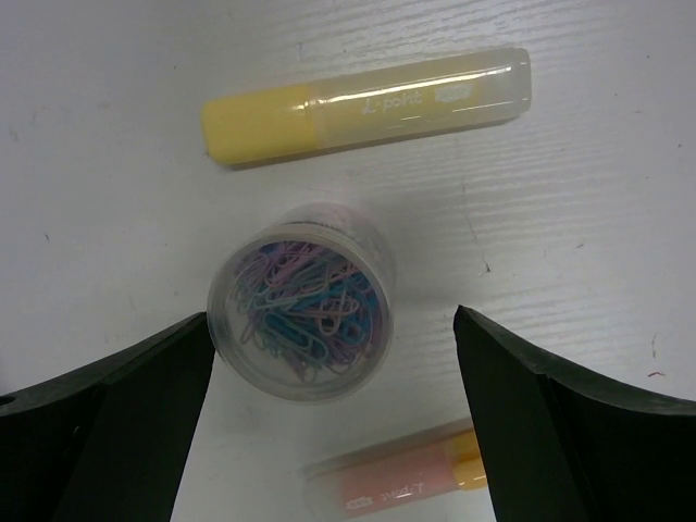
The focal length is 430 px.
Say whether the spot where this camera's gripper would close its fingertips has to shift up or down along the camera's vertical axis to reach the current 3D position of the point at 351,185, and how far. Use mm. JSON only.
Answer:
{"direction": "up", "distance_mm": 50}

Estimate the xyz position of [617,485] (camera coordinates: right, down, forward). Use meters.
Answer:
(0.038, 0.031, 0.060)

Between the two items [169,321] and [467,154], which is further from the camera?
[169,321]

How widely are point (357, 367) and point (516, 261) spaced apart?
81 millimetres

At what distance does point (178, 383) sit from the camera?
11.6 centimetres

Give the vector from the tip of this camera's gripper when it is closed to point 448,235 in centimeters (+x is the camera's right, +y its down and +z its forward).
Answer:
(4.5, -3.1, 2.4)

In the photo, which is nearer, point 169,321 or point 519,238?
point 519,238

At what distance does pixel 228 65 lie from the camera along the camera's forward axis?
162 millimetres

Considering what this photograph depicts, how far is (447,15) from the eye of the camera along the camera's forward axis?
0.496 feet

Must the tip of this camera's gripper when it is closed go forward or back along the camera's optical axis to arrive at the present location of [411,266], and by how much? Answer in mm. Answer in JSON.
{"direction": "forward", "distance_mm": 29}

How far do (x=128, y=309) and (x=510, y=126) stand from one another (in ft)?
0.592

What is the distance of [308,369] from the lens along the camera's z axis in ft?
0.463

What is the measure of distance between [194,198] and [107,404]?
0.365ft

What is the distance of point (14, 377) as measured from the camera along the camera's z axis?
0.697 ft

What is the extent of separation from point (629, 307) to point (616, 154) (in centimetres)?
6.2

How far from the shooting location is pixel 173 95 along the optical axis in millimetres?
167

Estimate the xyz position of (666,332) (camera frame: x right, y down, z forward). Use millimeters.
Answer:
(131, 28, 176)

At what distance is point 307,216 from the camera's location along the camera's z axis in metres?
0.172

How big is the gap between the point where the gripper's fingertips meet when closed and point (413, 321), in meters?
0.048

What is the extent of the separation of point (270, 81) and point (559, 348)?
0.527 feet

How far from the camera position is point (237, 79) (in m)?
0.163

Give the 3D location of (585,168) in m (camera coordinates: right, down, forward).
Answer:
(0.089, -0.036, 0.161)

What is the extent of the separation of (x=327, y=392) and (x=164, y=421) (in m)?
0.051

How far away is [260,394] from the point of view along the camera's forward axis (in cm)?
20.2

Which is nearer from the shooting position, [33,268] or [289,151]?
[289,151]
